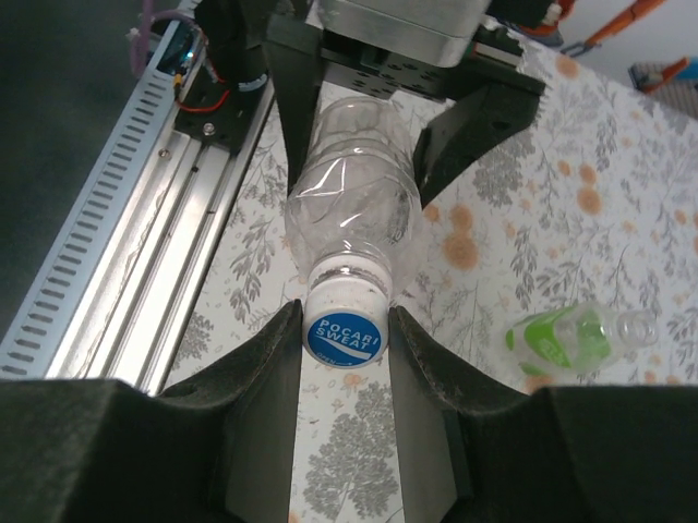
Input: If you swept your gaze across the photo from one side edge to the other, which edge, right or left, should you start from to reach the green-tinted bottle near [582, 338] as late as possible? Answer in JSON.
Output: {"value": "left"}
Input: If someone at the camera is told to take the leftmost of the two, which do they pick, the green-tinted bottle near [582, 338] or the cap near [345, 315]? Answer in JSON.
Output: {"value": "the cap"}
